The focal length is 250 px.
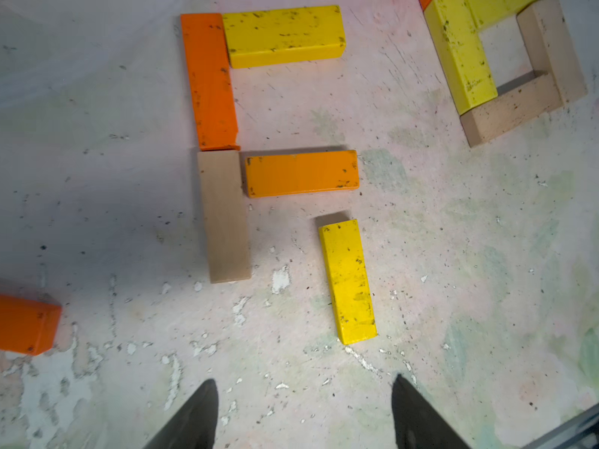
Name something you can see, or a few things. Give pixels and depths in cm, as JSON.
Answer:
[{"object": "building blocks", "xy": [301, 174], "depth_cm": 19.4}]

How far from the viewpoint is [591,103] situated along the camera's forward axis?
0.25m

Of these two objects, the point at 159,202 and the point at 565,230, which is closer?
the point at 159,202

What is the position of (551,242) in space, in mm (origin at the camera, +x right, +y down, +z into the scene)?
(247, 16, 241)

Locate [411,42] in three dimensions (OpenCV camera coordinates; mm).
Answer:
(97, -147, 224)

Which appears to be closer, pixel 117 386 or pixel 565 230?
pixel 117 386

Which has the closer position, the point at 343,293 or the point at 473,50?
the point at 343,293

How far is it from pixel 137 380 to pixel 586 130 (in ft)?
1.49

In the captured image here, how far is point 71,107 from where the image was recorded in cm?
18.2

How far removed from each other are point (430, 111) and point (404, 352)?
0.654ft

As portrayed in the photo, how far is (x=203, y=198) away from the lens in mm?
181

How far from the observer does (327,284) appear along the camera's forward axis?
0.21 meters

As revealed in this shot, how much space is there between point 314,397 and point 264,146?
0.20 metres

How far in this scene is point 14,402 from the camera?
0.556 feet

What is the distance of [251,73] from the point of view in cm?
20.3

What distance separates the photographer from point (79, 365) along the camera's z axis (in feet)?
0.58

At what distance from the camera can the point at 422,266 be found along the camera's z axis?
22.0cm

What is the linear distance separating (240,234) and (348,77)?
0.492 feet
